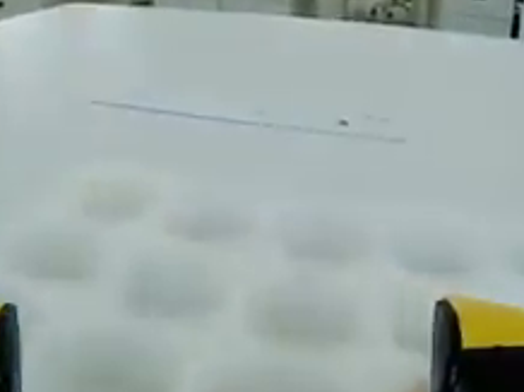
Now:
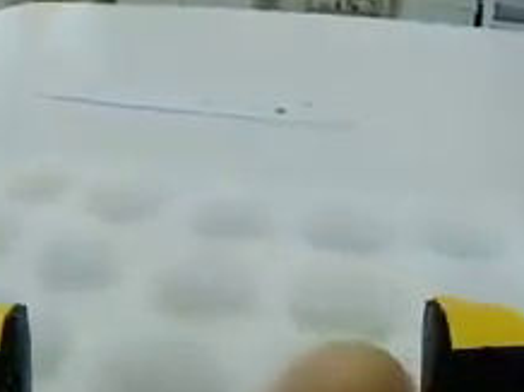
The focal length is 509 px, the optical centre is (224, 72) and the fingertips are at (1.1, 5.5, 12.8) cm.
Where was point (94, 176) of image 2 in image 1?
[158, 188]
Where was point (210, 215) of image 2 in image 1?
[279, 231]
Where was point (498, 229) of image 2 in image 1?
out of view
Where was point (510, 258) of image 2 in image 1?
out of view
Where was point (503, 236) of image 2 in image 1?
out of view
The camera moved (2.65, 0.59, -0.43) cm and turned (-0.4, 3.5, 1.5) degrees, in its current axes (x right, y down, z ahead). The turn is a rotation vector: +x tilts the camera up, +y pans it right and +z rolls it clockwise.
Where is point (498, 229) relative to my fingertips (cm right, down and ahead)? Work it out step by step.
Match in image 1: out of view, so can't triangulate
Estimated depth: about 21.5 cm
Right of the camera: about 13.4 cm
Down from the camera: about 7.7 cm
Offset = (right, down, depth) - fingertips = (13.4, 7.7, 21.5) - (1.1, 5.5, 12.8) = (12.3, 2.2, 8.7) cm
Would the fingertips close on that exact spot? no
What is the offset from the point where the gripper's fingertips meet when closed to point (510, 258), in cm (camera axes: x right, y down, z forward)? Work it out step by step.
Match in image 1: out of view, so can't triangulate
Estimated depth: about 19.2 cm
Right of the camera: about 12.9 cm
Down from the camera: about 8.4 cm
Offset = (right, down, depth) - fingertips = (12.9, 8.4, 19.2) - (1.1, 5.5, 12.8) = (11.8, 2.9, 6.4) cm
Would the fingertips close on that exact spot? no
